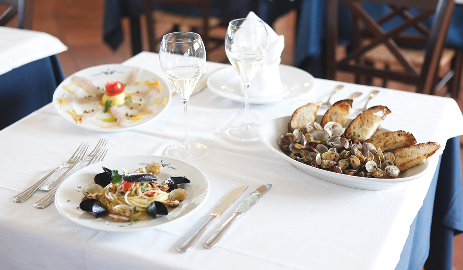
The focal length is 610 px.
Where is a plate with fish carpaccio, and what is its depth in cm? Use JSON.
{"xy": [111, 98], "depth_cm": 143.5}
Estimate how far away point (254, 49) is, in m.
1.280
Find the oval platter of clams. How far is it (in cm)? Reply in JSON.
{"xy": [348, 146], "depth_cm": 116.0}
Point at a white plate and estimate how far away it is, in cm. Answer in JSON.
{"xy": [331, 176], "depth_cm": 112.8}
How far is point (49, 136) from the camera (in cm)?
133.6
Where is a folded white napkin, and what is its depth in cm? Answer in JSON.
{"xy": [269, 65], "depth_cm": 147.5}
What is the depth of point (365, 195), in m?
1.125
